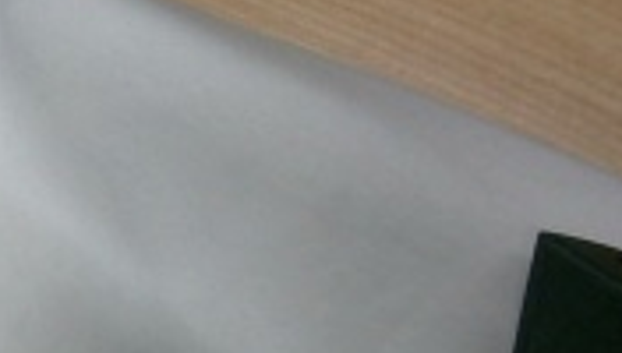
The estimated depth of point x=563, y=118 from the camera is 13.1 centimetres.
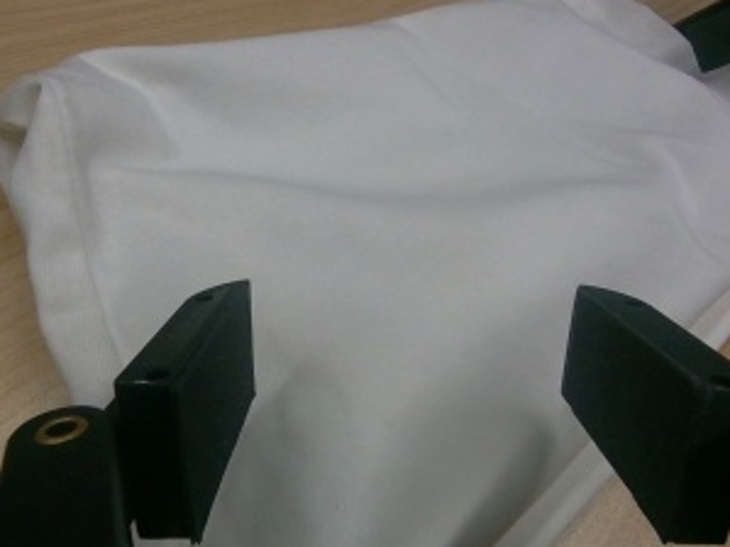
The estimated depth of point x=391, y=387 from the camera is 13.0 centimetres.
